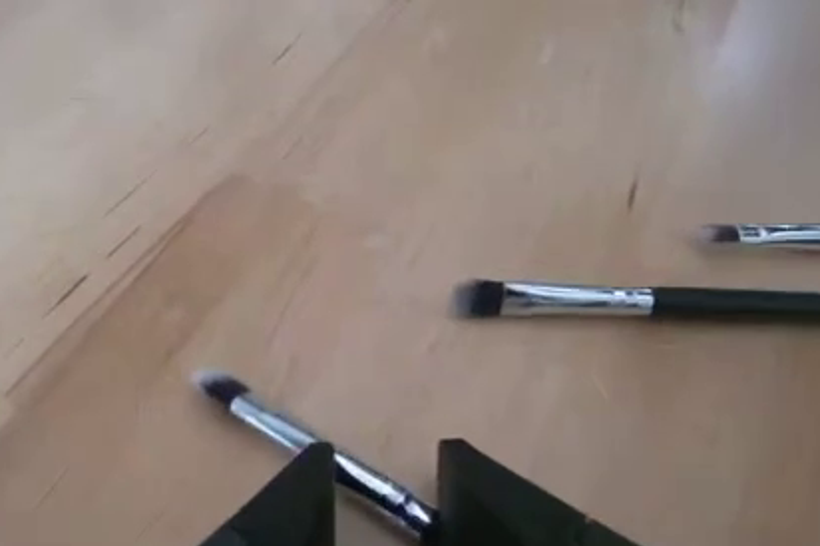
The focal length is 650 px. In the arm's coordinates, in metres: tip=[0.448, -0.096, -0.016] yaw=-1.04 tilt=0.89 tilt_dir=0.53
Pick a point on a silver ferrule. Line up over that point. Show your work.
Silver ferrule: at (285, 429)
Going straight down, the gripper lands at: (389, 477)
Offset right in the picture ≈ -0.016 m
Offset up in the picture ≈ 0.002 m
Picture right, in the arm's axes = (cos(yaw), sin(yaw)) = (cos(-1.04), sin(-1.04)) = (0.506, -0.862)
Picture up, in the arm's axes = (-sin(yaw), cos(yaw)) = (0.862, 0.506)
Move = offset right × picture right + offset up × picture up = -0.016 × (0.506, -0.862) + 0.002 × (0.862, 0.506) = (-0.006, 0.015) m
New position = tip + move = (0.448, -0.096) + (-0.006, 0.015) = (0.442, -0.081) m
Distance to move = √((-0.006)² + 0.015²) = 0.016 m
Lined up before the move (within 0.02 m)? 0.016 < 0.02, so yes
